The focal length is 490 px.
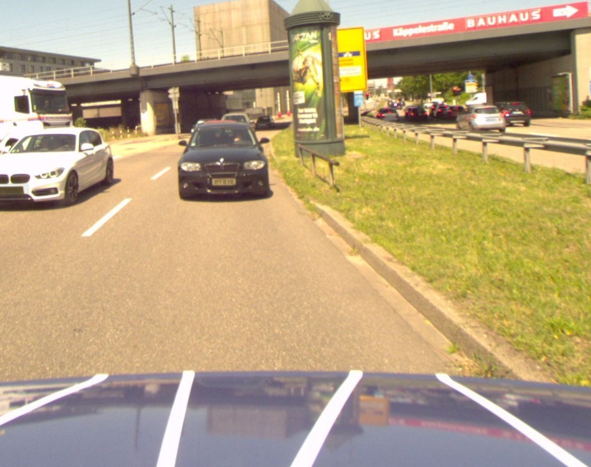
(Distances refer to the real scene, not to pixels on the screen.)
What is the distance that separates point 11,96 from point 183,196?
14.9 m

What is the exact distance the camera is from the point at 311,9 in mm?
14222

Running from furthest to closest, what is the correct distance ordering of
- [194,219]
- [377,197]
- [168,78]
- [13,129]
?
[168,78], [13,129], [377,197], [194,219]

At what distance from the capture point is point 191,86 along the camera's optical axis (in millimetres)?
49676

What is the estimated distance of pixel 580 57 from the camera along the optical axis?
36.1 m

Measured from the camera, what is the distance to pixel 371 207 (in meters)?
8.43

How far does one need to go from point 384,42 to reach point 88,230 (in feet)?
119

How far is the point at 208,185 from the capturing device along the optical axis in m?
8.59

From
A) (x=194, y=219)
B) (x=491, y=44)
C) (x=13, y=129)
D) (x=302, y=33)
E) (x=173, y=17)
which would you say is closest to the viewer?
(x=194, y=219)

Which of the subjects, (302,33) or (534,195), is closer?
(534,195)

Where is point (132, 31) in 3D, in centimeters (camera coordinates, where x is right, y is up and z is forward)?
(-1594, 1950, 4400)

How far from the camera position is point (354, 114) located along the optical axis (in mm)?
60925

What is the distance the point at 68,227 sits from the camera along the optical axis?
7.47m

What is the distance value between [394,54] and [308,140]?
2934 centimetres

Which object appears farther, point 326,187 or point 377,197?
point 326,187

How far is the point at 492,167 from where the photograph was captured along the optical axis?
45.2 ft

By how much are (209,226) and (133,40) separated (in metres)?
43.6

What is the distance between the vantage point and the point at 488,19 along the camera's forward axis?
3666 cm

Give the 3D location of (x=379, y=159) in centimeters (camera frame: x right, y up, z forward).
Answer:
(227, 218, 1500)

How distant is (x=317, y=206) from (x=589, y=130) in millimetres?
26213

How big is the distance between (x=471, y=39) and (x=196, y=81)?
948 inches

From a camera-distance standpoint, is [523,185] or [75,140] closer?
[75,140]

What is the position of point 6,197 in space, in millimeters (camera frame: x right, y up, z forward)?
(-5031, 520, 7858)
